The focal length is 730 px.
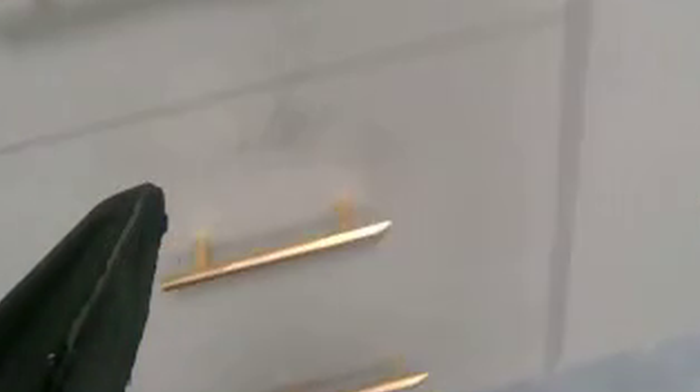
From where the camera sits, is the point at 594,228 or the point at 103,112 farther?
the point at 594,228

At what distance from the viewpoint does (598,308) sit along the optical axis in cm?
66.0

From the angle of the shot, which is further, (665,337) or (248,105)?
(665,337)

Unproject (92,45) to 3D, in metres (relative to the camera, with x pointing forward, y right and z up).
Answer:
(0.362, -0.125, 0.073)

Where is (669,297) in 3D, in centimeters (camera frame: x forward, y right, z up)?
(67.6, 30.7, -9.7)

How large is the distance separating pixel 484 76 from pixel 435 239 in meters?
0.146

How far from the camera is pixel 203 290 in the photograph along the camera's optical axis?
51.5 centimetres

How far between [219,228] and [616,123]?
0.272 m

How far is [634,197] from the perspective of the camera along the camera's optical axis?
54.5 centimetres

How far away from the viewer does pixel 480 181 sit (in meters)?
0.495

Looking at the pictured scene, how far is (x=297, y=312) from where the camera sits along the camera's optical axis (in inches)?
22.10

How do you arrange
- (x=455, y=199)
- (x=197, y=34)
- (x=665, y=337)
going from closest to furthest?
(x=197, y=34)
(x=455, y=199)
(x=665, y=337)

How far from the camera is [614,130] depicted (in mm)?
485

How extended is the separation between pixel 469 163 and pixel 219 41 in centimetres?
18.8

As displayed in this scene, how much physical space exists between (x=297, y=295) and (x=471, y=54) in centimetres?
22.9

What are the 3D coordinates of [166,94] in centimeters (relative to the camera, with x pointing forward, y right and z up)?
(39.2, -9.7, 5.4)

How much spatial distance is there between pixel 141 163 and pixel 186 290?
0.123 m

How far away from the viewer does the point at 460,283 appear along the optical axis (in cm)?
58.2

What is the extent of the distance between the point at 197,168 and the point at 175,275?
0.327 feet

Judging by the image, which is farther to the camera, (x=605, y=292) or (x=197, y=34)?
(x=605, y=292)

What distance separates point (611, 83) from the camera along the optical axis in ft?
1.483

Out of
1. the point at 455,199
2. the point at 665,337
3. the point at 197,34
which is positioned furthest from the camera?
the point at 665,337

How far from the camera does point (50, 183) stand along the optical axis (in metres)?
0.419
